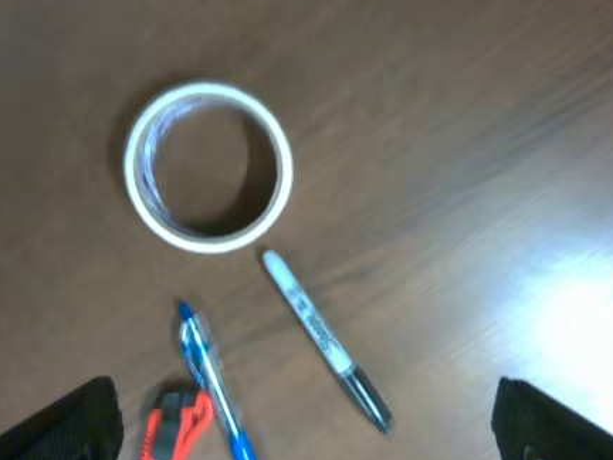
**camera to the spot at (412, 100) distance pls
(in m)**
0.272m.

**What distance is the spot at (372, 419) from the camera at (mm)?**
287mm.

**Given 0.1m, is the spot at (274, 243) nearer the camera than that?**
No.

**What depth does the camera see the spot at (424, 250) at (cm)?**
28.1cm.

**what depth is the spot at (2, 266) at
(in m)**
0.283m.

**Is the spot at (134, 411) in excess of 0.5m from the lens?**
No.

